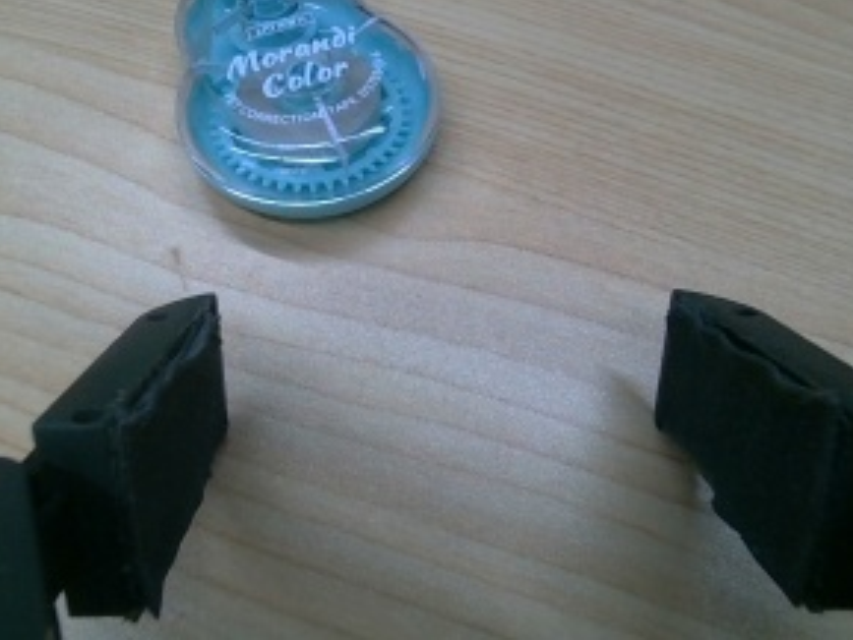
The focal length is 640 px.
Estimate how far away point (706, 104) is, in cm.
14.1
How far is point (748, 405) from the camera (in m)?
0.071
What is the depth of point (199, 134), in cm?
12.7
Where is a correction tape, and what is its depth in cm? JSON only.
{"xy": [305, 87], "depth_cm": 12.2}
